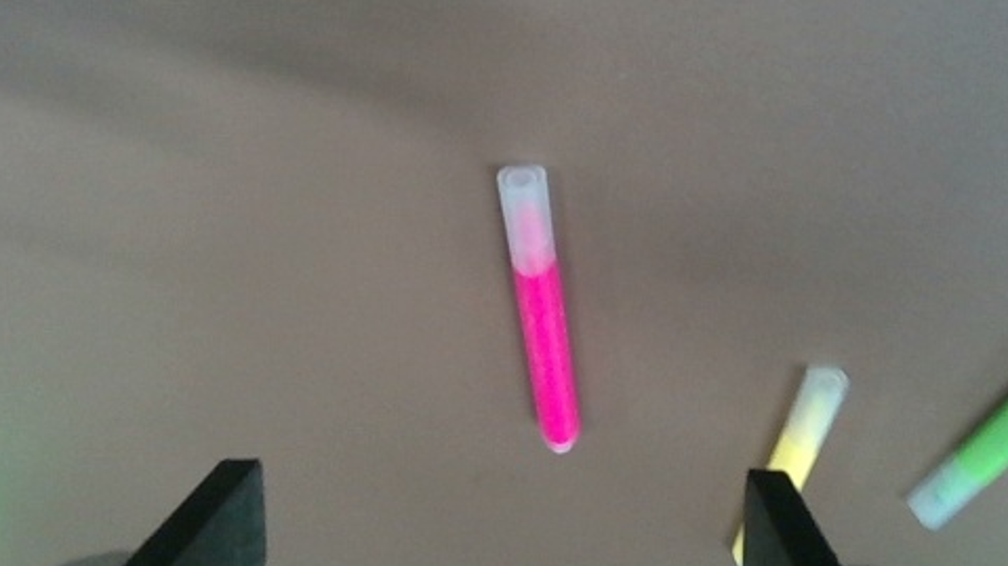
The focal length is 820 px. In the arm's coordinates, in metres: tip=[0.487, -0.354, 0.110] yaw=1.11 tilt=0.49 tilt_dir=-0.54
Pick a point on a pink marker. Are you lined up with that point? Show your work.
Pink marker: at (522, 184)
Spot straight below the gripper: (535, 206)
Gap right in the picture: about -0.004 m
Gap up in the picture: about 0.007 m
Picture right, in the arm's axes = (cos(yaw), sin(yaw)) = (cos(1.11), sin(1.11)) = (0.445, 0.896)
Picture up, in the arm's axes = (-sin(yaw), cos(yaw)) = (-0.896, 0.445)
Move = gap right * picture right + gap up * picture up = -0.004 * (0.445, 0.896) + 0.007 * (-0.896, 0.445) = (-0.008, 0.000) m
Target = tip + move = (0.487, -0.354) + (-0.008, 0.000) = (0.479, -0.354) m
Length of the move = sqrt((-0.008)^2 + 0.000^2) = 0.008 m
Lined up (within 0.02 m)? 0.008 < 0.02, so yes
